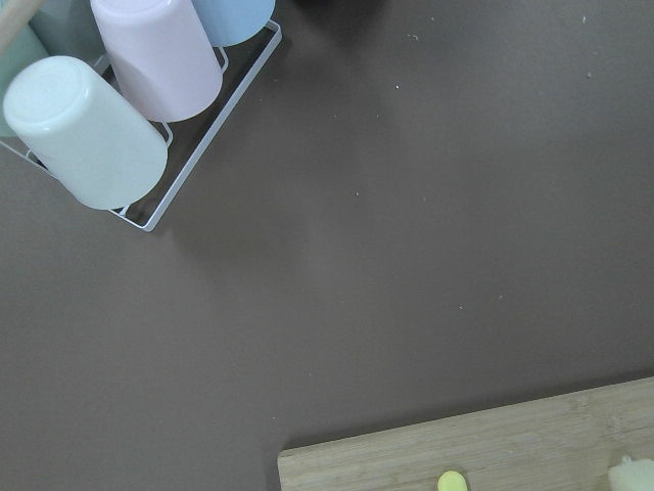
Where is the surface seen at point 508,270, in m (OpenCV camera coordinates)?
(0.158, 0.019, 0.414)

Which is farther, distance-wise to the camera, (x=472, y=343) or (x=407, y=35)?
(x=407, y=35)

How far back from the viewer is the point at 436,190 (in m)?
0.427

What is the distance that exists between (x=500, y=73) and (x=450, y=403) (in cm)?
30.5

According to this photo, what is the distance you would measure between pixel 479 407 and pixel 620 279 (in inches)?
6.58

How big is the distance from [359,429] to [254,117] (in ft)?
0.951

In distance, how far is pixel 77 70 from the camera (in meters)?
0.275

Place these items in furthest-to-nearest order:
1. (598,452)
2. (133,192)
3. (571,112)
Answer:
(571,112) > (598,452) > (133,192)

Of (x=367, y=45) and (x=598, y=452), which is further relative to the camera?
(x=367, y=45)

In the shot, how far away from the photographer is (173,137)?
435 mm

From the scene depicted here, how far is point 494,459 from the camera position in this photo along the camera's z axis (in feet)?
1.211

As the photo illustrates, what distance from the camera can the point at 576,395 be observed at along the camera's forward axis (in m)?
0.379

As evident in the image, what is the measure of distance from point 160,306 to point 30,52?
0.692 ft

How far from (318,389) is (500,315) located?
167 mm

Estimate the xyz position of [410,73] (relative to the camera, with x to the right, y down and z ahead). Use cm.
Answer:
(7.8, -16.5, 44.8)

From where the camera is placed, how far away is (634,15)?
0.458 metres

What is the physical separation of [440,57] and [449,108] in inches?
2.07

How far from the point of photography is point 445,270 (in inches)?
16.32

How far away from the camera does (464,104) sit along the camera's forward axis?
1.451 ft

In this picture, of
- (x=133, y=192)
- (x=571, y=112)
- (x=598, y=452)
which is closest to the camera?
(x=133, y=192)

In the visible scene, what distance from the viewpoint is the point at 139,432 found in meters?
0.391

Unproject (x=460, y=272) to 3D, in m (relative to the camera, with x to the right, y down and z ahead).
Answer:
(0.116, 0.021, 0.414)

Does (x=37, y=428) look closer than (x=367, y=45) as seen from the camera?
Yes
